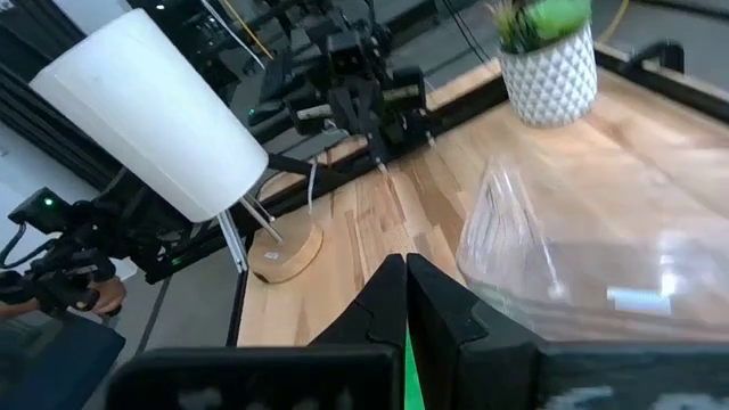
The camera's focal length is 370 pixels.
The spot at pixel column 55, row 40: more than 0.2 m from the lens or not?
yes

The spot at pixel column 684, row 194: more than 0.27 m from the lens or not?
yes

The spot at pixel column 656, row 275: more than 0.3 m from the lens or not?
yes

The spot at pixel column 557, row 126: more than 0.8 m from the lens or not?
no

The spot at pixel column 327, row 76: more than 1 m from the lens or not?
no

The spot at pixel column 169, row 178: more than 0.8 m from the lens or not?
no

